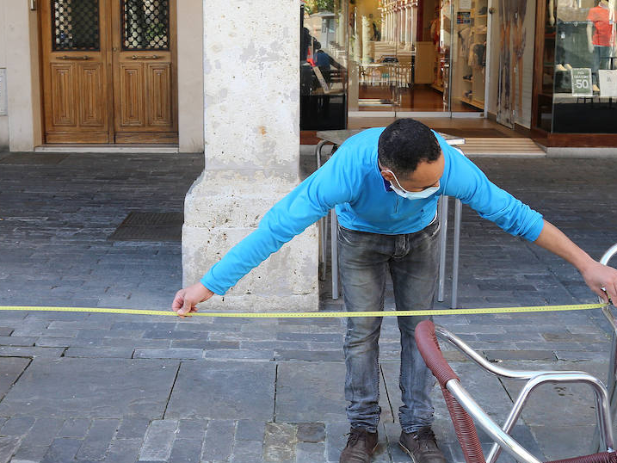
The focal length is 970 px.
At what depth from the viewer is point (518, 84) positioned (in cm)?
1314

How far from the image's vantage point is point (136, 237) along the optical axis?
7.16m

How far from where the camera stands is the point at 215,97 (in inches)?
209

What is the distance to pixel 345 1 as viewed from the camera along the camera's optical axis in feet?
38.0

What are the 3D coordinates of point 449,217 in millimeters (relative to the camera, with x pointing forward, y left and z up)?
(7598, -1082, 112)

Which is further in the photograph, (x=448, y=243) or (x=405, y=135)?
(x=448, y=243)

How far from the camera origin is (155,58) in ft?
37.8

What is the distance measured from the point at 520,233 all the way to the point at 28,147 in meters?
9.27

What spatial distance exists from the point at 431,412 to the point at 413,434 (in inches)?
4.2

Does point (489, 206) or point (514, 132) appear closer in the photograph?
point (489, 206)

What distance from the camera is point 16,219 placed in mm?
7724

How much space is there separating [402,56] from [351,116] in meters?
4.21

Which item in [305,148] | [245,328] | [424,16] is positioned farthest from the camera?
[424,16]

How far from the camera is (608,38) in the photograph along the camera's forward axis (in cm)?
1167

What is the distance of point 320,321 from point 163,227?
2.48 m

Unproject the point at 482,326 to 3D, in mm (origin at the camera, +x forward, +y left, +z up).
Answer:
(5351, -932, -511)

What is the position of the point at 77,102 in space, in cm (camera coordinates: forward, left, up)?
(1169, 284, 158)

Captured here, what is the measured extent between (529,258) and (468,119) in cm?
821

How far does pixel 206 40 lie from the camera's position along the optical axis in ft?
17.1

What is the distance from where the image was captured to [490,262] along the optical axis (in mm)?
6719

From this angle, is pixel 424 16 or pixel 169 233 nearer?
pixel 169 233

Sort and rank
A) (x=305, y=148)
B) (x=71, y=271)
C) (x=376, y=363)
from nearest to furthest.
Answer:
1. (x=376, y=363)
2. (x=71, y=271)
3. (x=305, y=148)

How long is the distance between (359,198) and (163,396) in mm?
1585
